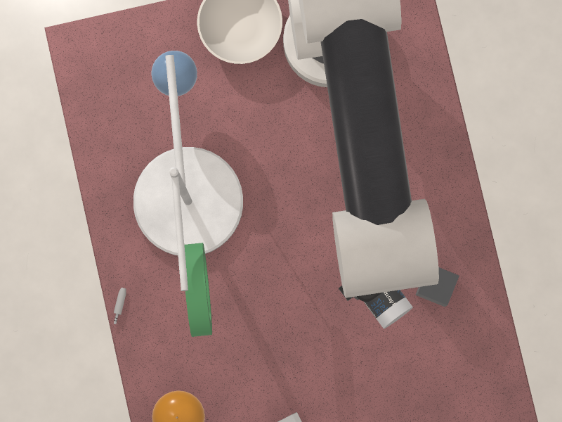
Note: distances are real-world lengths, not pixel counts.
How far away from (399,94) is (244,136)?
0.218 meters

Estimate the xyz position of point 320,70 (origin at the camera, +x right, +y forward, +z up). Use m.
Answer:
(0.053, 2.306, 0.187)

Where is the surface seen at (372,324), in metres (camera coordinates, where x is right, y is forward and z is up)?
(0.122, 2.306, -0.151)

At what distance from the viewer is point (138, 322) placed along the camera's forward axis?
2306 millimetres

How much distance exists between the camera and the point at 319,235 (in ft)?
7.605

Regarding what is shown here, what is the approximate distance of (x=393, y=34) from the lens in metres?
2.346

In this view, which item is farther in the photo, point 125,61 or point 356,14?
point 125,61

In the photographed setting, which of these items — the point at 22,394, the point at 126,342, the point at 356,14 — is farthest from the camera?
the point at 22,394

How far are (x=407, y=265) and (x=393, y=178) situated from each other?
9.4 cm

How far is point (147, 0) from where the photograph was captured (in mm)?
3040

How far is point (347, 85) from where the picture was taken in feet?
6.034

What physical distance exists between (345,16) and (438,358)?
2.091 ft

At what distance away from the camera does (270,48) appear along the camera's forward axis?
2.310m

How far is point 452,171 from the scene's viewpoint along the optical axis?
2.327 meters

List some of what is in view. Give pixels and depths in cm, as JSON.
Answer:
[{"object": "cube", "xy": [440, 290], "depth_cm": 226.8}, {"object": "plug", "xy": [119, 303], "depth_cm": 229.8}]

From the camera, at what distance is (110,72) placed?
7.680ft

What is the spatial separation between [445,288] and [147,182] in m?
0.421

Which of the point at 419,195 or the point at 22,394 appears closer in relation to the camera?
the point at 419,195
